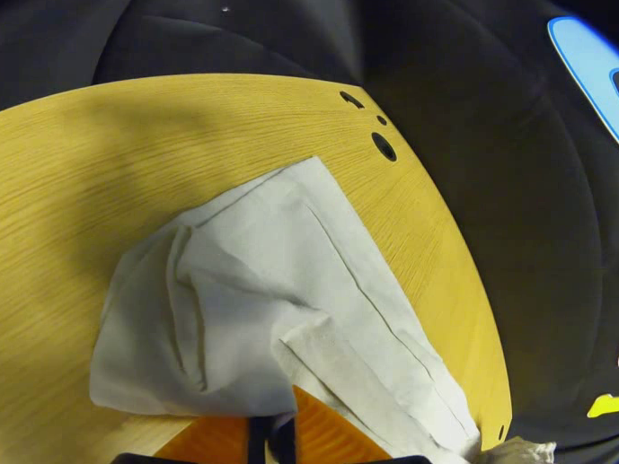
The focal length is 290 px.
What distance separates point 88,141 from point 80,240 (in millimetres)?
72

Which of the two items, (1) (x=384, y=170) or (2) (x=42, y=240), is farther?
(1) (x=384, y=170)

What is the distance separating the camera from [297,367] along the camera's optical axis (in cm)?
13.9

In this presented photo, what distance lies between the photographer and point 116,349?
92 millimetres

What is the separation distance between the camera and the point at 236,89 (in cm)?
23.3

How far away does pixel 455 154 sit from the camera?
42.8 cm

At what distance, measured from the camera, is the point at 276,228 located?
182 millimetres

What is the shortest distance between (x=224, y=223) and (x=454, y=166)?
0.429 meters

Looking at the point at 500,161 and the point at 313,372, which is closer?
the point at 313,372

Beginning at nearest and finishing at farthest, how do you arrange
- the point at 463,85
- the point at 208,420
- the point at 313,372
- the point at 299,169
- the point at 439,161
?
1. the point at 208,420
2. the point at 313,372
3. the point at 299,169
4. the point at 463,85
5. the point at 439,161

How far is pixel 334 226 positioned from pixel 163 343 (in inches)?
5.99

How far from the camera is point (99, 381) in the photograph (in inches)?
3.17

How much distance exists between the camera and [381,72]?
43.0cm

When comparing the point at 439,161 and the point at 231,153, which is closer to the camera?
the point at 231,153

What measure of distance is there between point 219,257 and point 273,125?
159 mm

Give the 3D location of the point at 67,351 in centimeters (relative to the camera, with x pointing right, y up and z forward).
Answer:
(-10.2, -5.5, 8.0)

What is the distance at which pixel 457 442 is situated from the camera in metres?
0.192

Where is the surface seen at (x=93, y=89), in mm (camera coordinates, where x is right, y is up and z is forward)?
(-146, 125, 137)

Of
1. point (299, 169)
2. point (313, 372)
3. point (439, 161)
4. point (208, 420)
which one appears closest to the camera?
point (208, 420)

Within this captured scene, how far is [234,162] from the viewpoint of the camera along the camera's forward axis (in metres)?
0.188

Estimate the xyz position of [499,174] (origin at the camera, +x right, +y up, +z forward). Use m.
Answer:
(0.303, 0.113, 0.376)

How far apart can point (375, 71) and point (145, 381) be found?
56.9cm

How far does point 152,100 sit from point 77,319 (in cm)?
17.2
